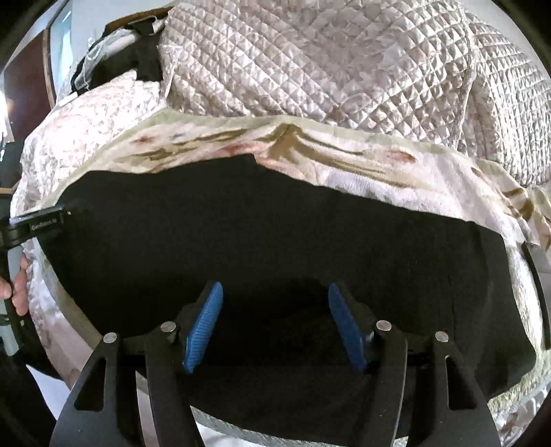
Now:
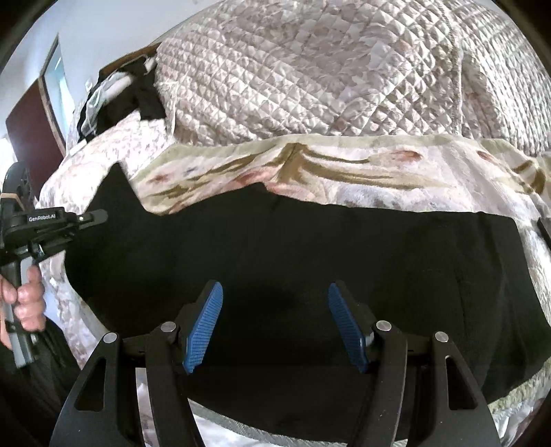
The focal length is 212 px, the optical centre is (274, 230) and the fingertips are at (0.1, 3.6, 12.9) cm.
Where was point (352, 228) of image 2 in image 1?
[343, 214]
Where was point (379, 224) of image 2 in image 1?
[371, 214]
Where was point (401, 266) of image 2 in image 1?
[391, 258]
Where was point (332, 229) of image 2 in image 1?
[322, 210]
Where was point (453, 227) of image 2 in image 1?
[443, 230]
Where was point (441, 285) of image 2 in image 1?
[430, 285]
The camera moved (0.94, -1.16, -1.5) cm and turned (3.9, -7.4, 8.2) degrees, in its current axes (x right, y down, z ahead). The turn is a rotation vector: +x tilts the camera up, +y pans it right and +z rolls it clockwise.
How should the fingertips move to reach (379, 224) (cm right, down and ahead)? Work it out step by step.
Match in image 1: (371, 214)
Lens distortion: too large to triangulate
Depth by eye ≈ 18.0 cm
Right of the camera ≈ 9.8 cm
Down from the camera ≈ -0.6 cm
Offset = (right, down, depth) - fingertips = (9.8, -0.6, 18.0) - (0.1, 3.6, 12.9) = (9.7, -4.2, 5.1) cm
Between the fingers? no
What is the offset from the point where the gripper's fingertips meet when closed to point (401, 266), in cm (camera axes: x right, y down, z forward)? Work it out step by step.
Match in image 1: (391, 258)
Lens distortion: too large to triangulate
Depth by eye ≈ 14.0 cm
Right of the camera ≈ 9.8 cm
Down from the camera ≈ 2.8 cm
Offset = (right, down, depth) - fingertips = (9.8, 2.8, 14.0) - (0.1, 3.6, 12.9) = (9.7, -0.8, 1.1) cm
Between the fingers? no
